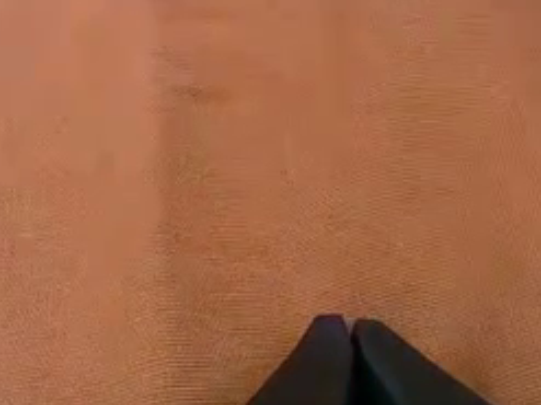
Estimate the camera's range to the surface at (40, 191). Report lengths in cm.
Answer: 13.4
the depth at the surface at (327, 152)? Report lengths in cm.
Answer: 13.2
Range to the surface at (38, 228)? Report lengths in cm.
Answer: 13.0
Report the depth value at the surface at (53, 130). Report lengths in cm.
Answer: 14.0
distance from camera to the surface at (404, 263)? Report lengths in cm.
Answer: 12.0
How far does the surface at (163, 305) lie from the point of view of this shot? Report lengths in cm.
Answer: 12.0
